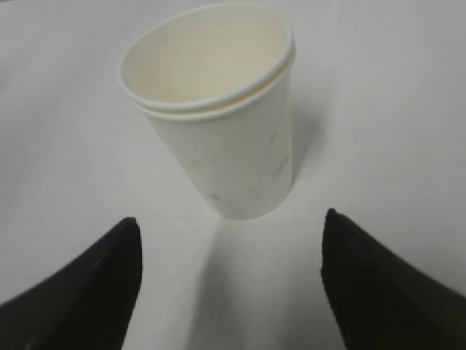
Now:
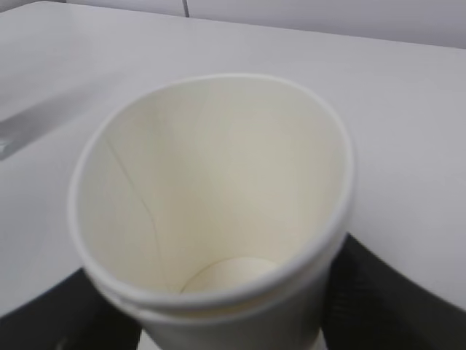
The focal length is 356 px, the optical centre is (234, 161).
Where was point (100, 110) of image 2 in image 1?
[16, 88]
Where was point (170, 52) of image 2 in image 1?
[55, 26]
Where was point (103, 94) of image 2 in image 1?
[10, 77]
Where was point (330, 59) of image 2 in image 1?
out of view
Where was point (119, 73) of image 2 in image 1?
[16, 57]
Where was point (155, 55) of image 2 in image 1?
[42, 33]
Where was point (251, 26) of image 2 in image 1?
out of view
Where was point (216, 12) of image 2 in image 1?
out of view
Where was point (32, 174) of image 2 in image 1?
out of view
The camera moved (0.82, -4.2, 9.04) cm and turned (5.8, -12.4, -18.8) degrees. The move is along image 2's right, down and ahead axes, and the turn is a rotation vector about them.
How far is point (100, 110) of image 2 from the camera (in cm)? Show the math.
In image 1: (16, 88)
Lens distortion: small
With the camera's turn undone = (16, 88) rotated by (-5.8, 12.4, 18.8) degrees = (138, 82)
Shift in x = 138 − 100 = 38 px
Pixels from centre = 138 − 234 = -96 px
Depth = (focal length × move right − pixels from centre × move ahead) ÷ shift = (356 × 0.82 − (-96) × 9.04) ÷ 38 = (291.92 − (-867.84)) ÷ 38 = 1159.76 ÷ 38 = 30.5 cm
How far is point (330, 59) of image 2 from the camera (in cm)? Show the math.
In image 1: out of view, so can't triangulate
Depth ≈ 32.2 cm
